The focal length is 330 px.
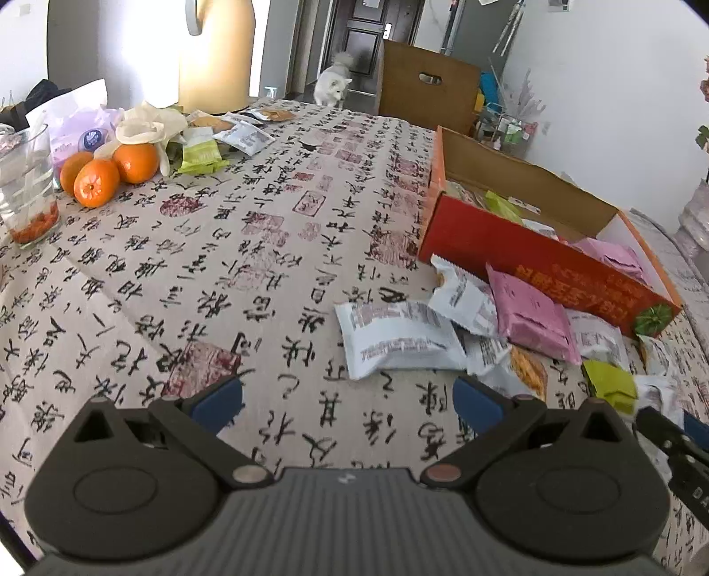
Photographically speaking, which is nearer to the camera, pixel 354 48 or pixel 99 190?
pixel 99 190

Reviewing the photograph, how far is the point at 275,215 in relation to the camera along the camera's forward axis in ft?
0.986

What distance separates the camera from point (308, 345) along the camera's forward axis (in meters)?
0.210

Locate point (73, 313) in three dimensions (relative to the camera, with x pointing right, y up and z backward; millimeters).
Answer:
(-204, -12, -183)

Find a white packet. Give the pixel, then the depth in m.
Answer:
(396, 339), 0.199 m

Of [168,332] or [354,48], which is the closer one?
[168,332]

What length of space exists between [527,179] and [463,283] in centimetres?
30.7

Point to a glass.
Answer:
(26, 195)

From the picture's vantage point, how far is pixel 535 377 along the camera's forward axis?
179 mm

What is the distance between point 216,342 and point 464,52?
10.451ft

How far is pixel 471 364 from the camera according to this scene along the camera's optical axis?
0.202 metres

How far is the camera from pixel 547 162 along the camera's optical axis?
5.010ft

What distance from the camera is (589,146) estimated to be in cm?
113.8

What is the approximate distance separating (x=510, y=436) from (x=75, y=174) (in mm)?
424

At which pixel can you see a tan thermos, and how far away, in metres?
[217,53], 0.414 metres

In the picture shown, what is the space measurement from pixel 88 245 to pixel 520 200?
1.785ft

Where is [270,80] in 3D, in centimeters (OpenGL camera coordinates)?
(-69.7, 193.6, -245.4)

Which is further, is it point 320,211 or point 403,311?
point 320,211

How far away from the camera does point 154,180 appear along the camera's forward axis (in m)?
0.314

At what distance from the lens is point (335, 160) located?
41.1 centimetres
